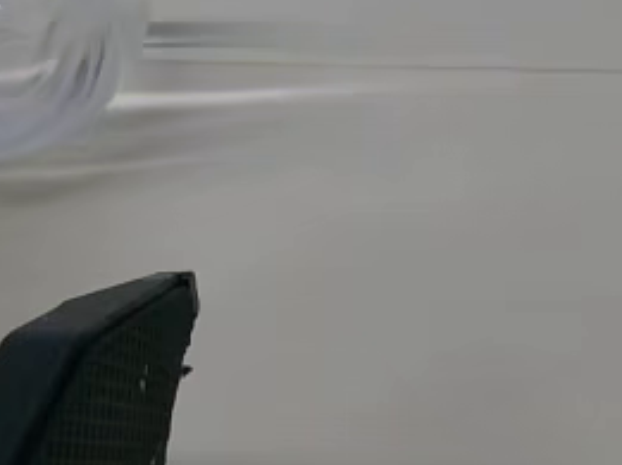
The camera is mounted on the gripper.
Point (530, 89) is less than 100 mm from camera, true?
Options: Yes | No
No
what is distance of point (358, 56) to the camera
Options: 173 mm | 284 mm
284 mm
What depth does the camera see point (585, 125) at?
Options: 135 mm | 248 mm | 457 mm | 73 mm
248 mm
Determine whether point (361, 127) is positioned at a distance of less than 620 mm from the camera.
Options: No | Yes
Yes
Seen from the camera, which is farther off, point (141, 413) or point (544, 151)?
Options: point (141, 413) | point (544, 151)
point (544, 151)
